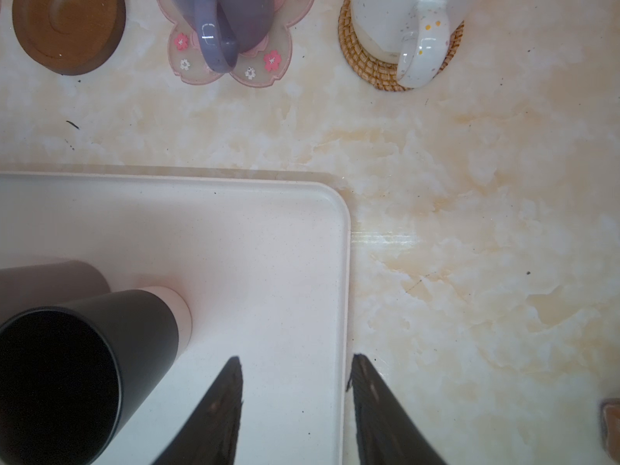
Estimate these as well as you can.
| point (16, 385) camera depth | 15.0 centimeters. |
| depth reading for point (413, 350) | 23.8 centimeters. |
| estimated depth of point (221, 88) | 24.1 centimeters. |
